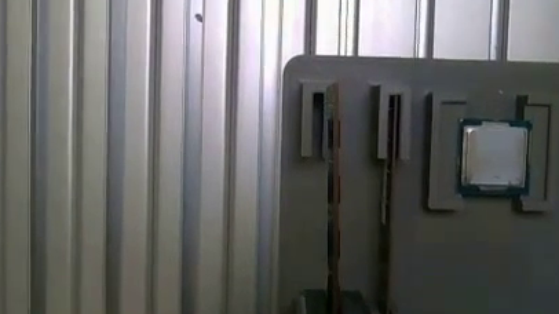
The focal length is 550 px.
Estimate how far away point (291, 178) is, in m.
0.276
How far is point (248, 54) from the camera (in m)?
0.281
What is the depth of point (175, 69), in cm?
28.0
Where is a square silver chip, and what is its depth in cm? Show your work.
Position in the image: (493, 156)
Endpoints: (493, 195), (496, 120)
Apparent span = √((496 - 493)² + (195 - 120)²) = 75 px
Actual span ≈ 3.8 cm
Distance = focal length × actual span / apparent span = 550 × 3.8 / 75 = 27.9 cm
